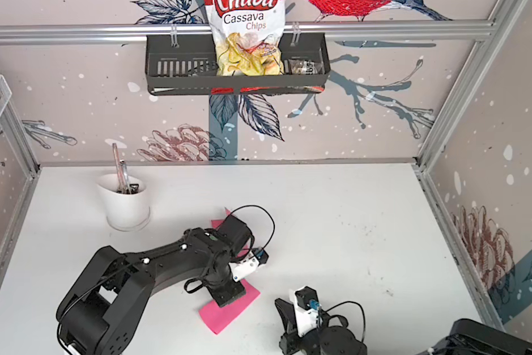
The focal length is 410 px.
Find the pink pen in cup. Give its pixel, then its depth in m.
(120, 170), 1.058 m
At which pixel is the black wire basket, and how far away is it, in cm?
(173, 61), 96.4 cm
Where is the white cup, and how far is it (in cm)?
(125, 211), 101.5 cm
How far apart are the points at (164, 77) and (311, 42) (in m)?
0.348
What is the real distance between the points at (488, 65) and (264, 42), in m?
0.572
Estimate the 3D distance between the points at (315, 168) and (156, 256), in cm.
75.6
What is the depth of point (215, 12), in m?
0.836
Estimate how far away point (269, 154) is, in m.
1.262
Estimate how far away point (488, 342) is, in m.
0.495
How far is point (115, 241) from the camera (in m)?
1.079
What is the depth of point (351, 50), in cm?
103.7
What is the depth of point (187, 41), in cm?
94.2
